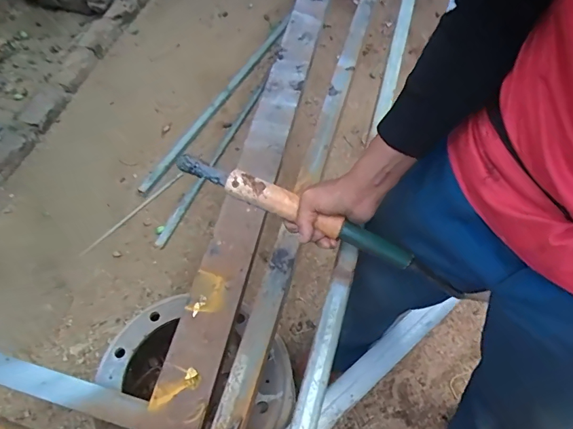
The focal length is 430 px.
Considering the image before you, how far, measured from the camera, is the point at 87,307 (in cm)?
131.6

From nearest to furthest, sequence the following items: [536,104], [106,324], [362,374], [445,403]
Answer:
[536,104]
[362,374]
[445,403]
[106,324]

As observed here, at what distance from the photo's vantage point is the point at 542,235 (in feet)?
1.392

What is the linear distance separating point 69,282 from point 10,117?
0.991m

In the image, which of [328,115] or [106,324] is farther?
[106,324]

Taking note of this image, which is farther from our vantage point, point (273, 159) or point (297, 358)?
point (297, 358)

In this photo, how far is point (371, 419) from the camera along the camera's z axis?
1138mm

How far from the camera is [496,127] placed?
1.488ft

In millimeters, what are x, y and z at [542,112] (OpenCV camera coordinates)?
(215, -86, 360)

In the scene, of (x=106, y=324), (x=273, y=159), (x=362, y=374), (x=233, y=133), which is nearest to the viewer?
(x=362, y=374)

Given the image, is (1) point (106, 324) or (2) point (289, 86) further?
(1) point (106, 324)

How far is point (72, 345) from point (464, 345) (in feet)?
3.734

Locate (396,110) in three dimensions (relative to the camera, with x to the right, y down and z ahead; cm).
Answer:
(12.7, -12.0, 49.5)

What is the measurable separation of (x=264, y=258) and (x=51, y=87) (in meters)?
1.349

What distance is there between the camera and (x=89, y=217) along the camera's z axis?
1.532 metres

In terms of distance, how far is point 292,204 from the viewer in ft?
1.819

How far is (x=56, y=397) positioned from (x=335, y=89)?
904mm

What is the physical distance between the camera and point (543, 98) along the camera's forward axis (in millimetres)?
354

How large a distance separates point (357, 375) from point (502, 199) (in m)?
0.590

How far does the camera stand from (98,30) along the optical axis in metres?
2.209

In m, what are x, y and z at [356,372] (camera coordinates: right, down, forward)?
(0.149, 0.338, 0.918)

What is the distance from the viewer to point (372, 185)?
515mm

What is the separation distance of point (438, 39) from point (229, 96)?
4.658ft
